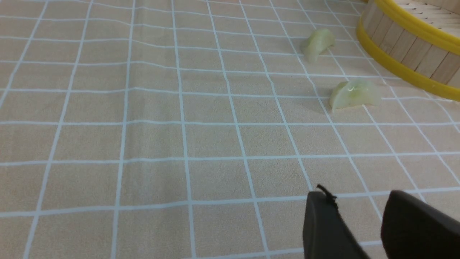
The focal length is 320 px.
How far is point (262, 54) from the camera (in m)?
0.39
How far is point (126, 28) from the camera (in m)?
0.37
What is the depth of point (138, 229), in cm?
20.7
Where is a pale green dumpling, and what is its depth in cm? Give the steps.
Position in the image: (321, 40)
Endpoints: (310, 35), (323, 51)
Size in the image = √((323 - 310)² + (51 - 35)²) = 21 px
Physical size ≈ 2.7 cm
Distance from the camera = focal length × physical size / size in the image = 320 × 2.7 / 21 = 41.1 cm
